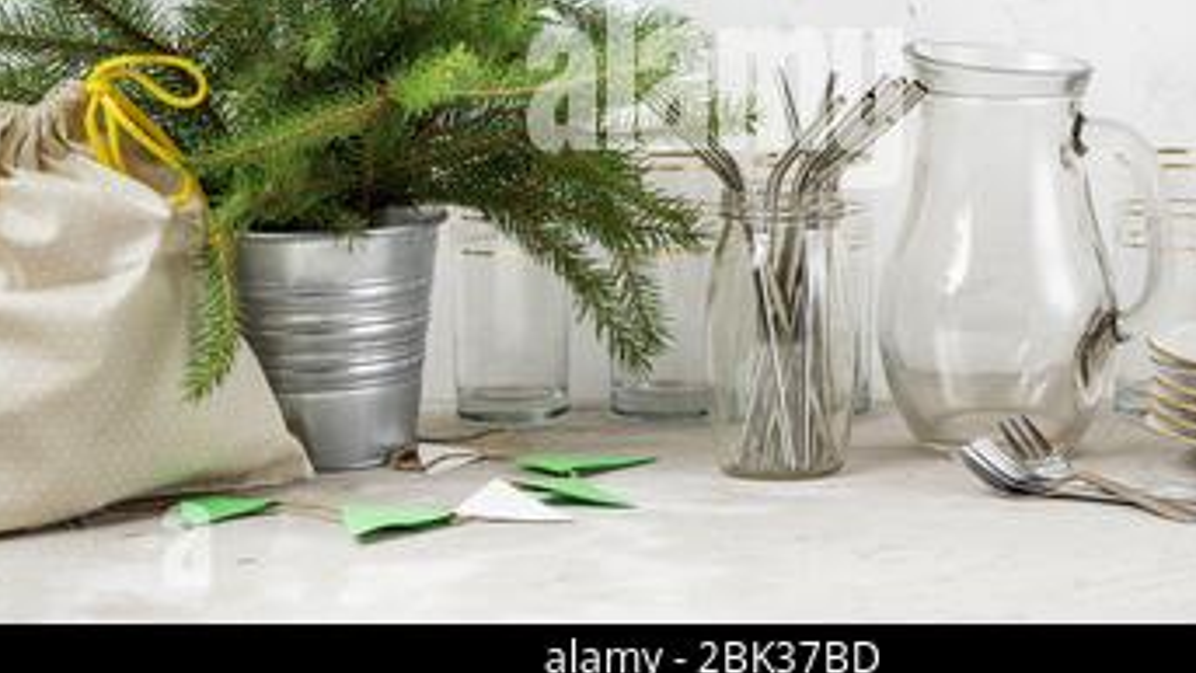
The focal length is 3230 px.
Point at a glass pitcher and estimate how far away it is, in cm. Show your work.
Position in the image: (1009, 249)
Opposite edges: (992, 430), (1019, 54)
Size in pixels = sqrt((1019 - 992)^2 + (430 - 54)^2) = 377 px
Physical size: about 21.5 cm
Depth = focal length * physical size / size in pixels = 3230 * 21.5 / 377 = 184.2 cm
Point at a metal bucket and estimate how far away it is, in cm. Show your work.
Position in the image: (343, 333)
Opposite edges: (343, 235), (346, 469)
Size in pixels = sqrt((346 - 343)^2 + (469 - 235)^2) = 234 px
Physical size: about 12.9 cm
Depth = focal length * physical size / size in pixels = 3230 * 12.9 / 234 = 178.1 cm
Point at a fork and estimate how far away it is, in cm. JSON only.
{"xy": [1061, 489], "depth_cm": 174.8}
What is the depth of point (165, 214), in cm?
169.4
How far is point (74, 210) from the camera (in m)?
1.674
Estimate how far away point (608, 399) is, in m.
2.057
